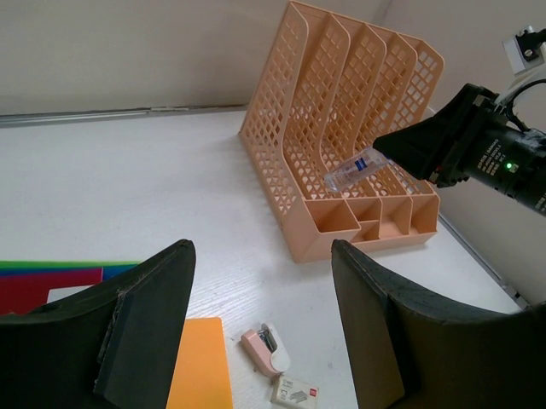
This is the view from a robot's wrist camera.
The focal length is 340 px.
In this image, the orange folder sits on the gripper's left.
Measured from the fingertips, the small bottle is 28.8 centimetres away.
